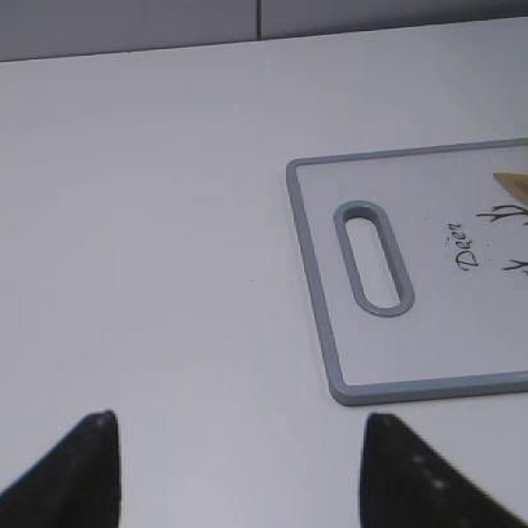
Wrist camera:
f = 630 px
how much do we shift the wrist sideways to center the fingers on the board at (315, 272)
2.2in to the right.
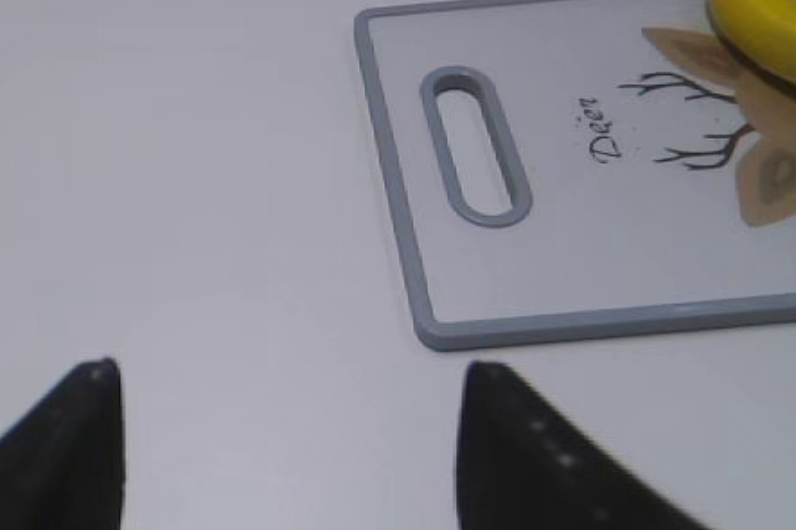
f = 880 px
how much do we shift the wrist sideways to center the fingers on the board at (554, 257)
4.9in to the right.
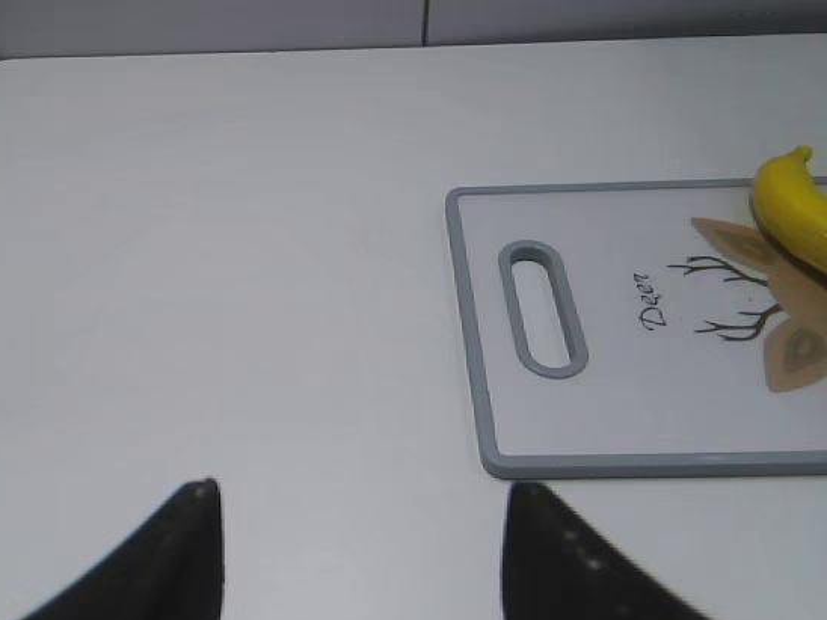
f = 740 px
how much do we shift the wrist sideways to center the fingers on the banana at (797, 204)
10.6in to the right.
